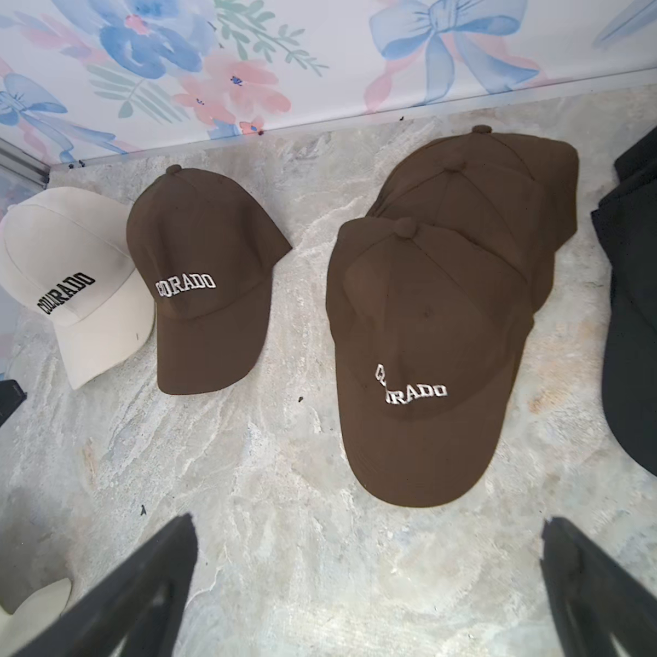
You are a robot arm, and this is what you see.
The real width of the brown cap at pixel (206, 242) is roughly 14.3 centimeters.
